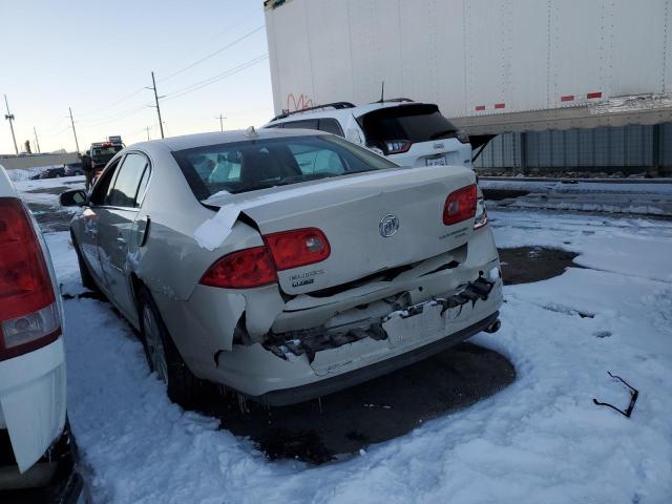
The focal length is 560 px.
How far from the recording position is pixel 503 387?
3.21 m

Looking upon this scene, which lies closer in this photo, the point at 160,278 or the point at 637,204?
the point at 160,278

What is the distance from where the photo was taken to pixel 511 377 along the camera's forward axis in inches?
131

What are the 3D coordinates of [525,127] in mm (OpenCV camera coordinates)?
(2886, -1894, 8586)

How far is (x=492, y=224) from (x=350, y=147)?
469 centimetres

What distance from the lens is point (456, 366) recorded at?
141 inches

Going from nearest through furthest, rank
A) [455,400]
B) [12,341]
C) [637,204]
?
[12,341]
[455,400]
[637,204]

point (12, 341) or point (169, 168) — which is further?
point (169, 168)

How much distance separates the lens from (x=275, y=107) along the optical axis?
1438 centimetres

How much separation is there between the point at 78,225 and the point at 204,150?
100 inches

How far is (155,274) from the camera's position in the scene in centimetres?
311

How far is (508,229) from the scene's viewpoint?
766cm

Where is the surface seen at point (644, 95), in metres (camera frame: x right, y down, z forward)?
(3.87, -1.97, 7.07)

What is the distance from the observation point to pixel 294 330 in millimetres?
2627

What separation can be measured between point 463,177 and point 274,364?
1462mm

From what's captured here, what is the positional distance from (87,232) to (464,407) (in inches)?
142

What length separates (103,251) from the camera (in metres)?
4.39

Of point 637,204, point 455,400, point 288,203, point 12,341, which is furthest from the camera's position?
point 637,204

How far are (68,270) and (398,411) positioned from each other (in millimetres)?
5692

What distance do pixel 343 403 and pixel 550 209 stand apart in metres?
6.76

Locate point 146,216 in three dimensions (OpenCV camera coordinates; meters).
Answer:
(-1.13, -0.21, 3.37)

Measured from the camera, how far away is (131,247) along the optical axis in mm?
3539

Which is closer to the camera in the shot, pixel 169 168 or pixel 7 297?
pixel 7 297
